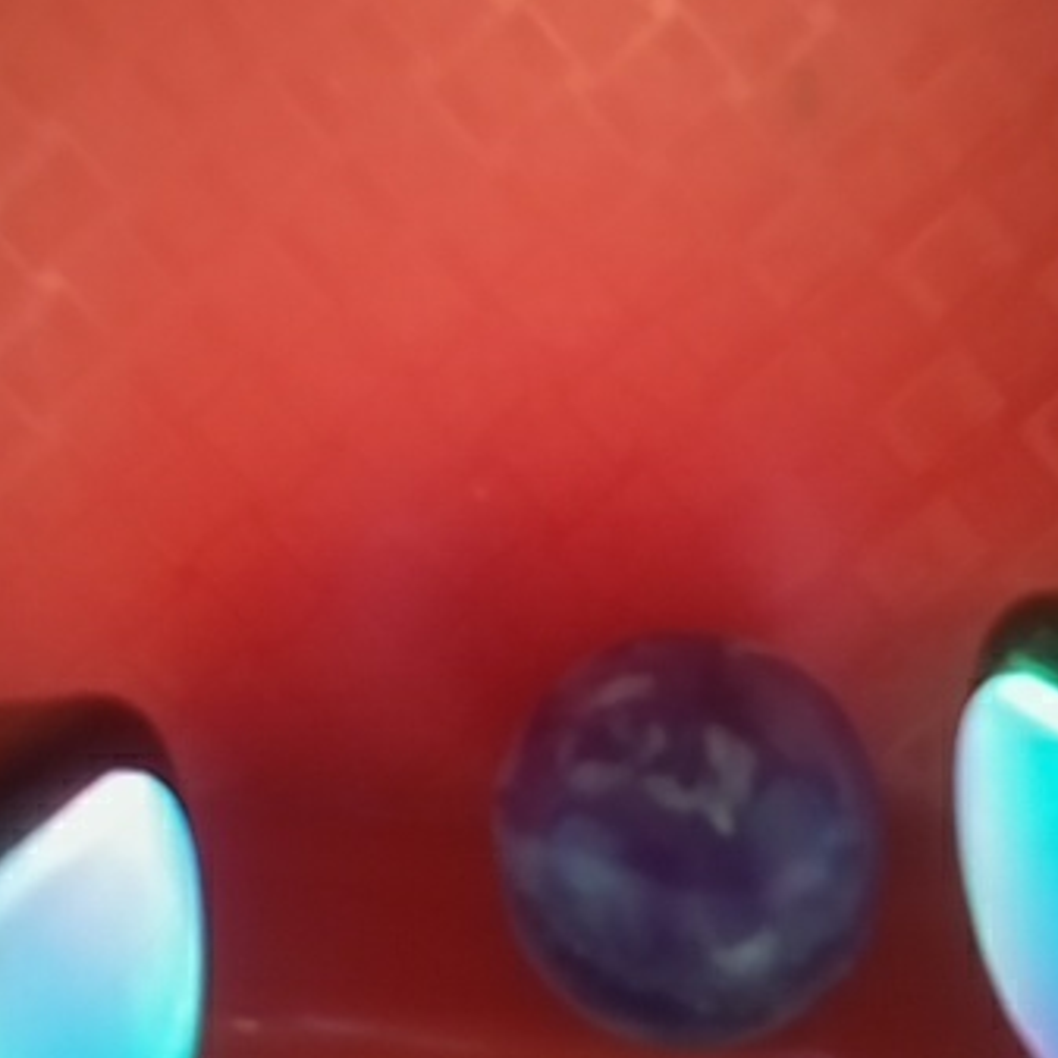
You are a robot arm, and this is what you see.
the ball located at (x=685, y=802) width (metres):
0.024
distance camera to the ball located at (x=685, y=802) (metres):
0.061
